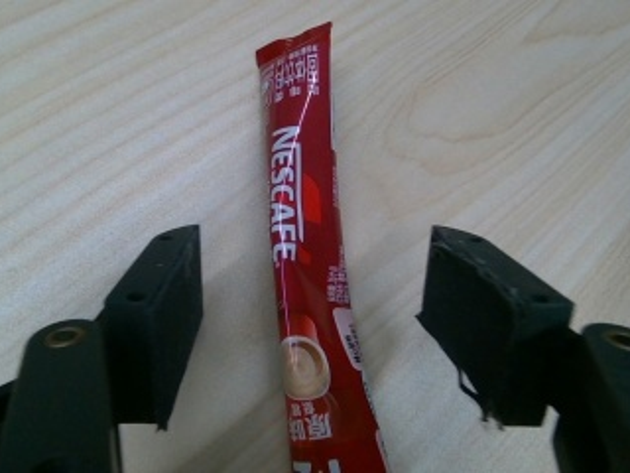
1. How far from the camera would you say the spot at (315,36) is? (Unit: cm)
13 cm.
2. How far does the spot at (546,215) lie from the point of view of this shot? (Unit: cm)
15 cm.
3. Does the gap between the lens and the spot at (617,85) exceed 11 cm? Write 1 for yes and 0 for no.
1
